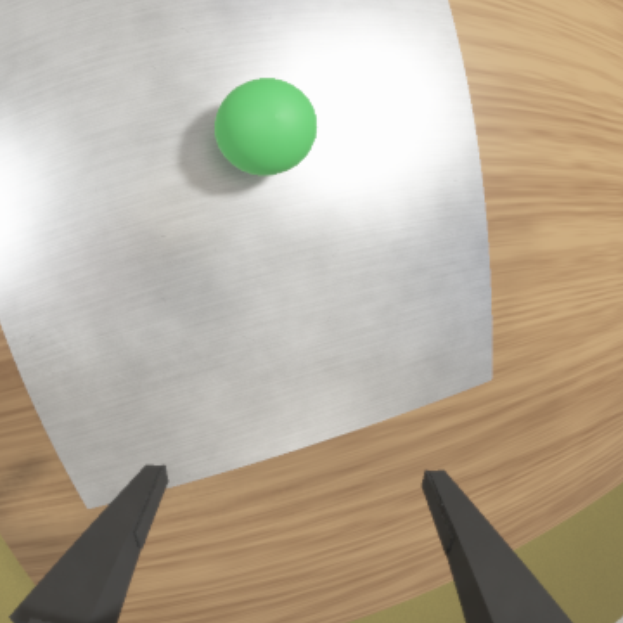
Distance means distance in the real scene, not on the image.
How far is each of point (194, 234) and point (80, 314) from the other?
0.288ft

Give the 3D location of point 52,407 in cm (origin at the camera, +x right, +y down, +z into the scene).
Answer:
(-17.6, 6.1, 24.3)

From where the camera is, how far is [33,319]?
0.228 meters

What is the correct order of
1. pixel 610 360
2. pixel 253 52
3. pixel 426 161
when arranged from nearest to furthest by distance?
pixel 253 52 < pixel 426 161 < pixel 610 360

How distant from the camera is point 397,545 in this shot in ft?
1.231

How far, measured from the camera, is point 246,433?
0.292m

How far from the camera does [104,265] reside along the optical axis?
23.7 centimetres

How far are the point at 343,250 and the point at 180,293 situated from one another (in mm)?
110

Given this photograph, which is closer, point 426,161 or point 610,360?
point 426,161

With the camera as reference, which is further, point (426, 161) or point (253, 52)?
point (426, 161)

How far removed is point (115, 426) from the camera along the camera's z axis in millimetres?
260

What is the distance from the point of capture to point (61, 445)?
250 mm

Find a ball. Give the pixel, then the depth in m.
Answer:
(265, 127), 0.195 m

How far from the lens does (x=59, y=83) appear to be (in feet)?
0.658

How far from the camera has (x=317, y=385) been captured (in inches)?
11.80

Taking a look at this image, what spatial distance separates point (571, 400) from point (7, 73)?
582mm

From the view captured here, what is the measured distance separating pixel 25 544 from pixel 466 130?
486 millimetres

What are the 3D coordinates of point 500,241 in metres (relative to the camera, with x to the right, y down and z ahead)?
(0.156, -0.061, 0.322)
